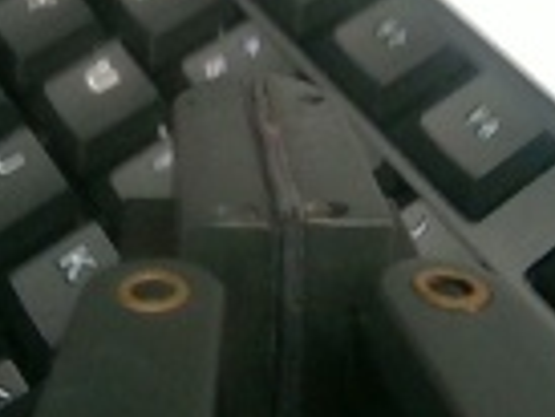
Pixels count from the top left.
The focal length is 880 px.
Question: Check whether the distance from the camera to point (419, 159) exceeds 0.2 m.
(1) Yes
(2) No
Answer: 2

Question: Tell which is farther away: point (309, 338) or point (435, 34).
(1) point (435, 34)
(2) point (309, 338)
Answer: 1

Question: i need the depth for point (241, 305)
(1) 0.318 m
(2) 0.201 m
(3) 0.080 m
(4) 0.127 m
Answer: 3

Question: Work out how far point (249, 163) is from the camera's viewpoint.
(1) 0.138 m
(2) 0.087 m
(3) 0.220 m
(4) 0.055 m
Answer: 2

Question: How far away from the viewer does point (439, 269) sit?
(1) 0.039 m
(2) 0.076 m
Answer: 2

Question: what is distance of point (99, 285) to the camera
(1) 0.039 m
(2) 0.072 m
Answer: 2

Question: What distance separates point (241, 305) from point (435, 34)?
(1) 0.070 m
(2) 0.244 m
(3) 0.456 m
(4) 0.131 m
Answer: 1

